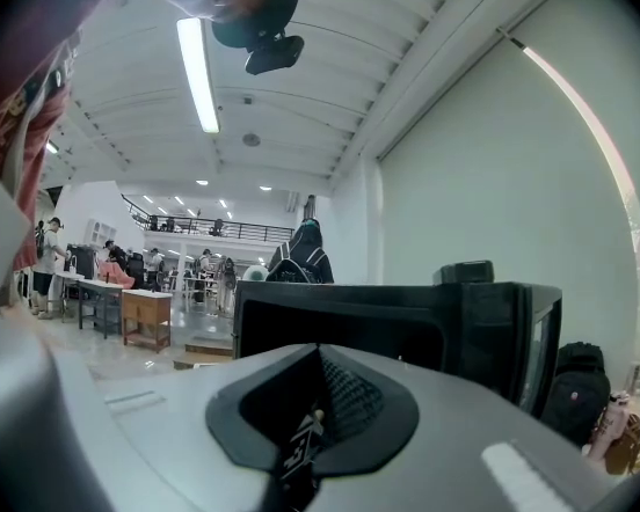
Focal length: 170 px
Guess how far the spot at 355,117 is from the lens.

Approximately 1.74 m

Need the camera-distance difference: the spot at 365,145 minus the spot at 452,316.

Approximately 1.77 m

the depth at the spot at 191,116?

Approximately 1.53 m

What distance is the spot at 433,184 from the camera at?

Approximately 1.20 m

Looking at this photo, what's the depth of the spot at 388,183?

Approximately 1.77 m

Camera distance of the spot at 384,241?

Approximately 1.76 m

